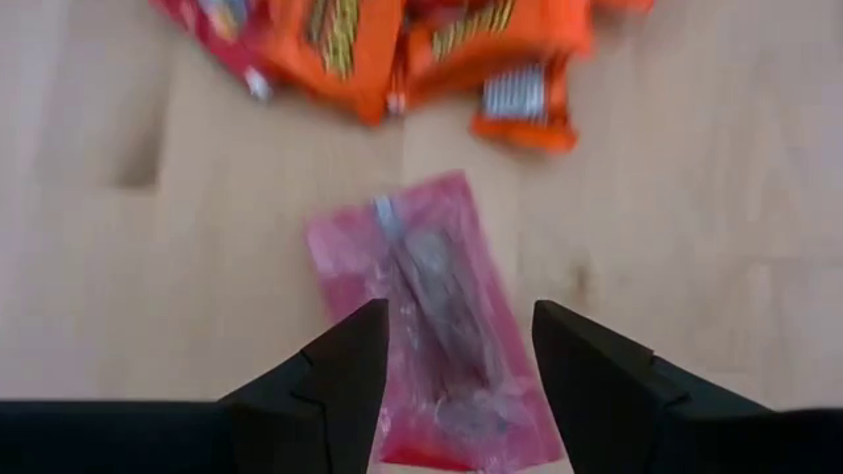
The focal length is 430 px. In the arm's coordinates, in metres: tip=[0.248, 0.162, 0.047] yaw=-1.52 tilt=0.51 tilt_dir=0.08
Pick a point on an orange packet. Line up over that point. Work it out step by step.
Orange packet: at (329, 45)
Going straight down, the gripper lands at: (455, 309)
Error right in the picture ≈ -0.047 m
Error up in the picture ≈ 0.098 m
Picture right, in the arm's axes = (cos(yaw), sin(yaw)) = (cos(-1.52), sin(-1.52)) = (0.051, -0.999)
Picture up, in the arm's axes = (-sin(yaw), cos(yaw)) = (0.999, 0.051)
Move = error right × picture right + error up × picture up = -0.047 × (0.051, -0.999) + 0.098 × (0.999, 0.051) = (0.096, 0.052) m
Goal = tip + move = (0.248, 0.162) + (0.096, 0.052) = (0.344, 0.214) m
Distance to move = √(0.096² + 0.052²) = 0.109 m
Lined up before moving (within 0.02 m)? 0.109 ≥ 0.02, so no
